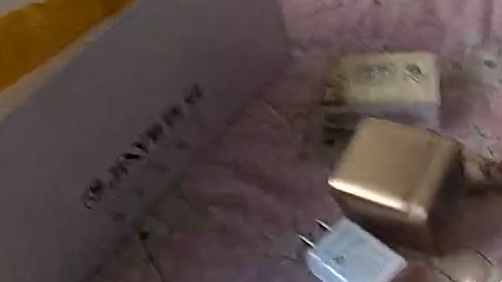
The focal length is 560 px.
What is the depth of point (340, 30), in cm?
43.6
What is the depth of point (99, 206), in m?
0.316
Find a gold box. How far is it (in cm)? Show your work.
Position in the image: (397, 173)
Edge pixels: (371, 230), (419, 129)
Size in the image = sqrt((419 - 371)^2 + (230 - 129)^2) = 112 px
Actual size ≈ 5.5 cm
Depth = focal length * actual size / size in the image = 560 * 5.5 / 112 = 27.5 cm
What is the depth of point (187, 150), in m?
0.365
